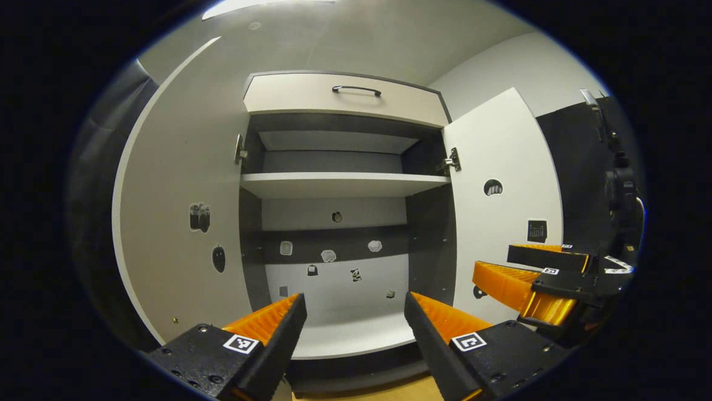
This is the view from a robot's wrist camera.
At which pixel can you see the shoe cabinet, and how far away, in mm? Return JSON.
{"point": [336, 182], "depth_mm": 404}
